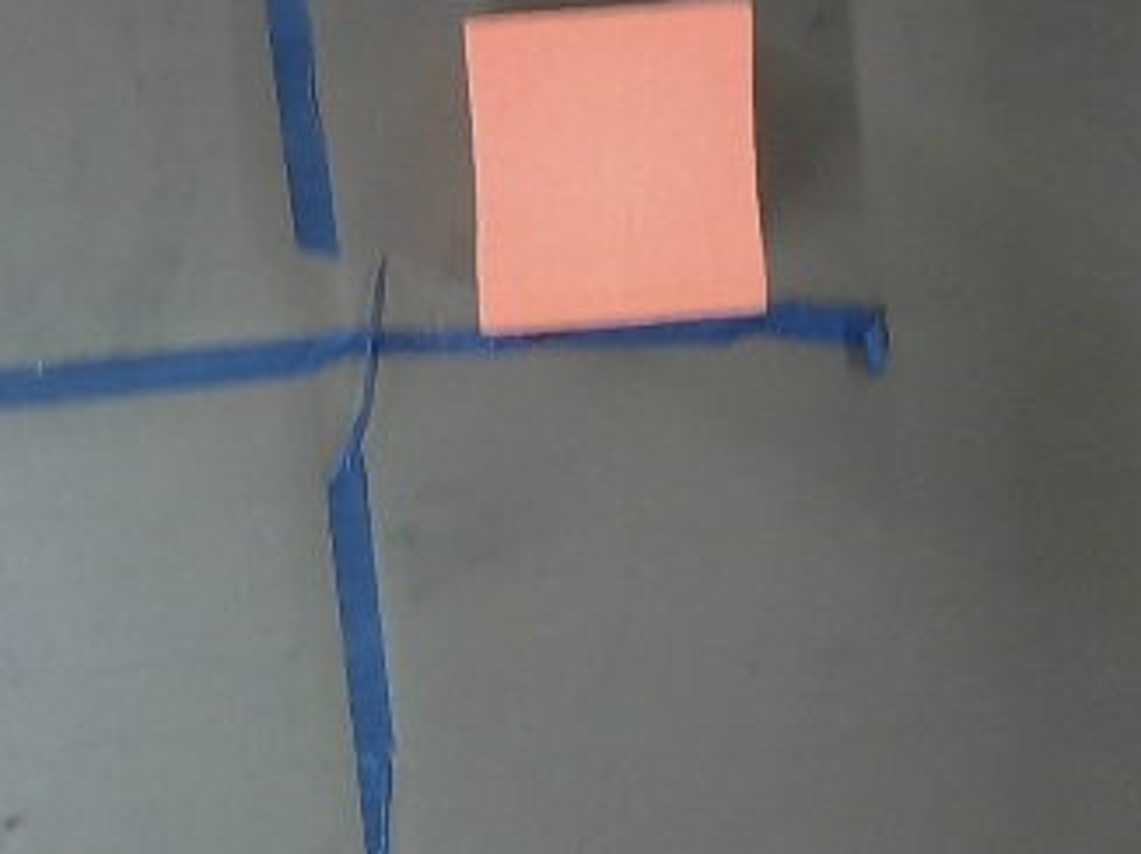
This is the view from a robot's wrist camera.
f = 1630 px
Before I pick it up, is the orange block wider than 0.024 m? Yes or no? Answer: yes
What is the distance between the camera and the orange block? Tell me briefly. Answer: The orange block sits 0.328 m from the camera.
